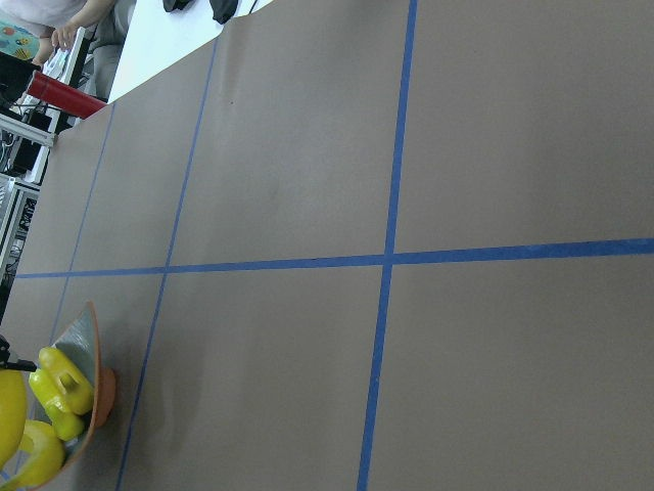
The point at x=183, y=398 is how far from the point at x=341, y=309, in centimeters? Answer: 26.7 cm
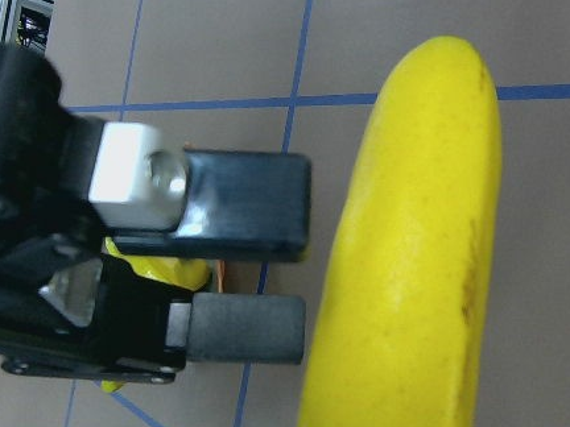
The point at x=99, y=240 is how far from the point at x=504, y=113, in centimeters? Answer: 39.0 cm
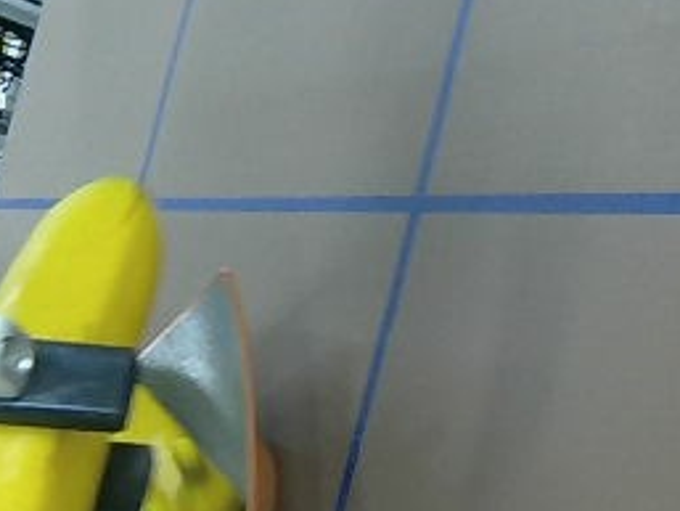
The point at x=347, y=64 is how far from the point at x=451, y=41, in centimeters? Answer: 9.3 cm
